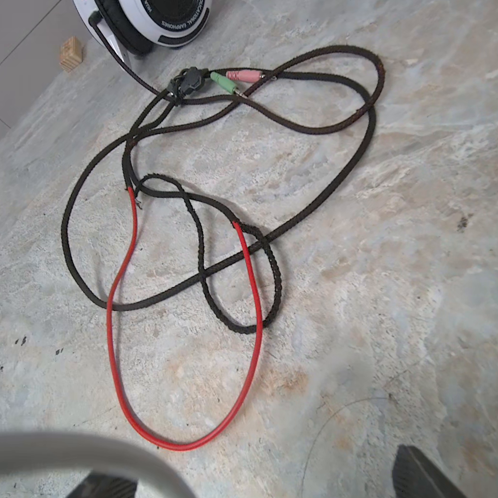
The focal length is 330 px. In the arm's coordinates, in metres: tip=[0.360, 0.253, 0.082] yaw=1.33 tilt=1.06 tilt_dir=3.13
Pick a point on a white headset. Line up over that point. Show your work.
White headset: pixel (146, 2)
Going straight down, the gripper lands at: (313, 474)
Offset right in the picture ≈ -0.112 m
Offset up in the picture ≈ 0.372 m
Picture right, in the arm's axes = (cos(yaw), sin(yaw)) = (cos(1.33), sin(1.33)) = (0.238, 0.971)
Picture up, in the arm's axes = (-sin(yaw), cos(yaw)) = (-0.971, 0.238)
Move = offset right × picture right + offset up × picture up = -0.112 × (0.238, 0.971) + 0.372 × (-0.971, 0.238) = (-0.388, -0.020) m
Target = tip + move = (0.360, 0.253) + (-0.388, -0.020) = (-0.028, 0.233) m
Distance to move = √((-0.388)² + (-0.020)²) = 0.389 m
Lined up before the move (within 0.02 m)? 0.389 ≥ 0.02, so no
